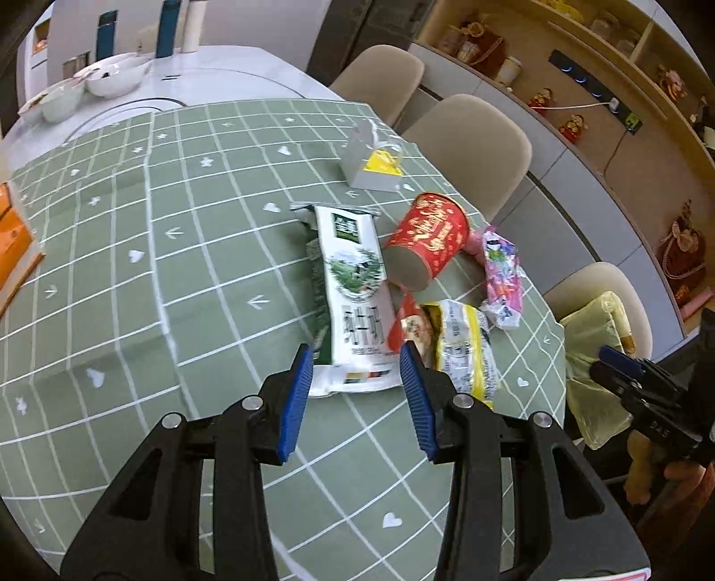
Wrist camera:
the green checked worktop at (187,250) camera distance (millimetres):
199
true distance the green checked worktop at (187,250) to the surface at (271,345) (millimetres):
110
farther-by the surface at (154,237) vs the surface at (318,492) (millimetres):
52
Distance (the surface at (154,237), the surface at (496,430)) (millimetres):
266
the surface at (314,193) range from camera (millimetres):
288
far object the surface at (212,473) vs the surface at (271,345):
surface at (271,345)
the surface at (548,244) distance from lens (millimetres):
819
